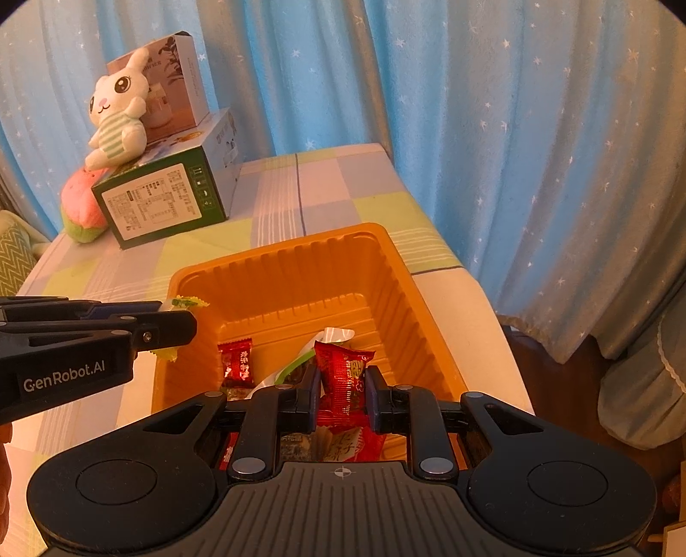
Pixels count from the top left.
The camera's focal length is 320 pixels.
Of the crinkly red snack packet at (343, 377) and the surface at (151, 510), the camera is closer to the surface at (151, 510).
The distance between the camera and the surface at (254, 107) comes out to 56.4 cm.
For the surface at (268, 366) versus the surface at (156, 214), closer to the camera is the surface at (268, 366).
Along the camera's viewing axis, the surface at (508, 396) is 23.9 cm out.
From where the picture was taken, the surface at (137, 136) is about 34.7 cm away.
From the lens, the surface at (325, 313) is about 32.1 cm away.
